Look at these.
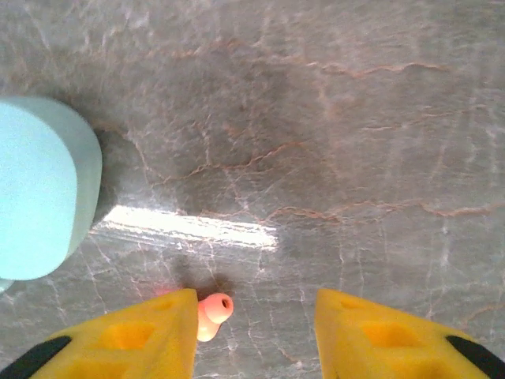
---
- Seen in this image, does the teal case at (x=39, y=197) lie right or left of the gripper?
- left
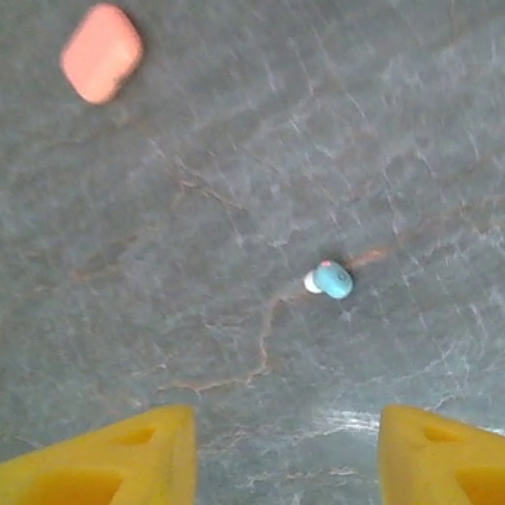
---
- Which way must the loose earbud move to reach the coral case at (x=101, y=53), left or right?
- left
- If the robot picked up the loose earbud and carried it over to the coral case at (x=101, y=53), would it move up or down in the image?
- up
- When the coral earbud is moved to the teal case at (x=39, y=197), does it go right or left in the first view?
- left
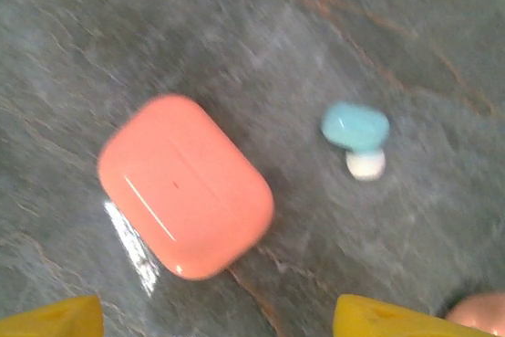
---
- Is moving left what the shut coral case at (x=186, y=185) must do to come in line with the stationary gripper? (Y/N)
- N
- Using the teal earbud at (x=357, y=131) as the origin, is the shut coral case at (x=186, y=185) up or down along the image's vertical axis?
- down
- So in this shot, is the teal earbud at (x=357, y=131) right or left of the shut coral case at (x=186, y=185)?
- right
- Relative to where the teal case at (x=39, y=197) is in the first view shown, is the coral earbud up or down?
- down
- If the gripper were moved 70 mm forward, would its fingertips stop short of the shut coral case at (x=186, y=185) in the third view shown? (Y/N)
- N
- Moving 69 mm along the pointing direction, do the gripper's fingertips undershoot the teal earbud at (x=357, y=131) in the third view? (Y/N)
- N
